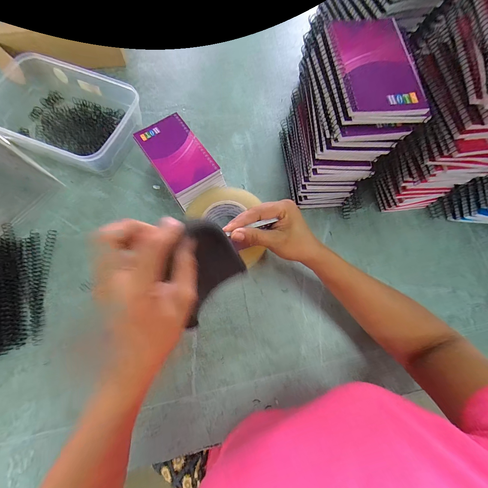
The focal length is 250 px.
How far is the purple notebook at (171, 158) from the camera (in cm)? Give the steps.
Edge pixels: (156, 122), (197, 182)
True span ≈ 11.4 cm
Apparent span = sqrt((197 - 156)^2 + (182 - 122)^2) = 73 px
Depth = focal length * true span / apparent span = 250 * 11.4 / 73 = 39.0 cm
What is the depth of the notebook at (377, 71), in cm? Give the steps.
Edge pixels: (364, 20), (391, 123)
True span ≈ 11.5 cm
Apparent span = sqrt((391 - 364)^2 + (123 - 20)^2) = 106 px
Depth = focal length * true span / apparent span = 250 * 11.5 / 106 = 27.1 cm
